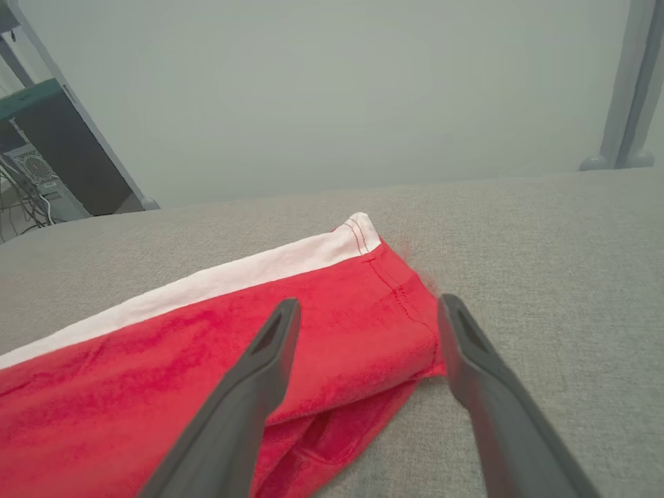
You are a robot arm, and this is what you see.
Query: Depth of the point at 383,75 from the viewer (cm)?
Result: approximately 54.2cm
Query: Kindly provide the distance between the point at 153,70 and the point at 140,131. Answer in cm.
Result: approximately 14.3cm
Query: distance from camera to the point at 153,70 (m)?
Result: approximately 0.653m
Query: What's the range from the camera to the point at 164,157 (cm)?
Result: approximately 77.2cm
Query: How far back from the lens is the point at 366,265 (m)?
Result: approximately 0.211m
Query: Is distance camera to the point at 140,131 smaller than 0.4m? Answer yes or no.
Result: no
